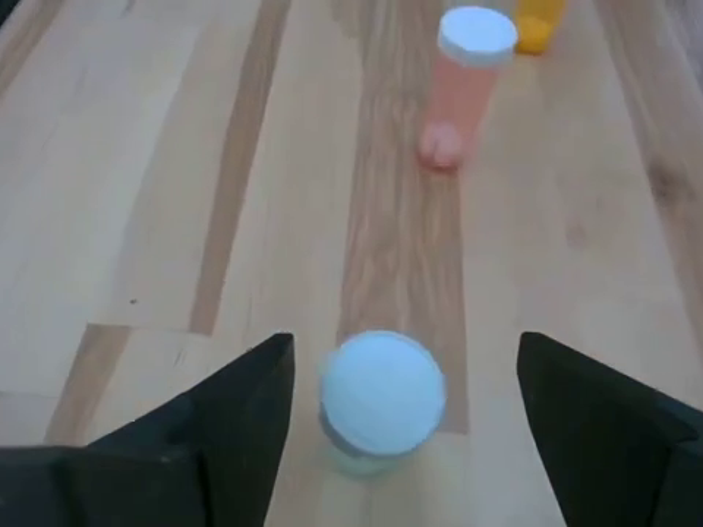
The round white cap at <382, 381> appears at a camera distance of 9.8 cm.
The lateral offset of the round white cap at <382, 381> from the gripper fingertips is 0.3 cm left.
